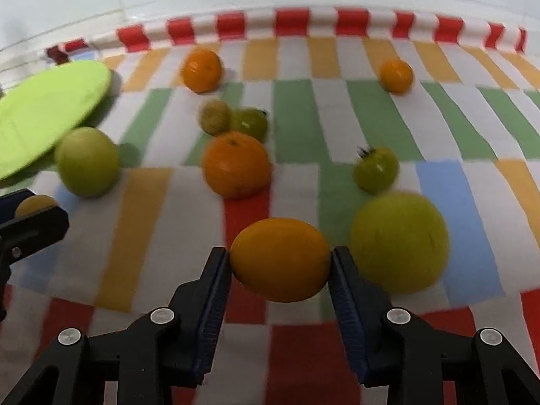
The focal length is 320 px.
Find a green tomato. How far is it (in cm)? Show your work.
Pixel: (374, 173)
Edges: (353, 170), (397, 170)
Size in the image = 397 - 353 = 44 px
Physical size ≈ 2.8 cm
Distance = focal length * physical size / size in the image = 320 * 2.8 / 44 = 20.4 cm
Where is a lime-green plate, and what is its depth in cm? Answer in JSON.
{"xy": [47, 105], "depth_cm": 30.7}
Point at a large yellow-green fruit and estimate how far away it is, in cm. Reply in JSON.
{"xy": [397, 232], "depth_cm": 13.3}
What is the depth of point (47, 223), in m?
0.13
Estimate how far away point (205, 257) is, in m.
0.17
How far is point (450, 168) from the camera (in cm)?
21.1
